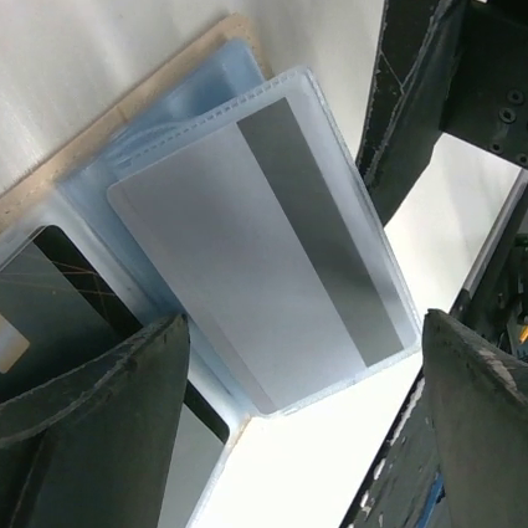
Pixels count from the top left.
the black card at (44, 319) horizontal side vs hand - Left
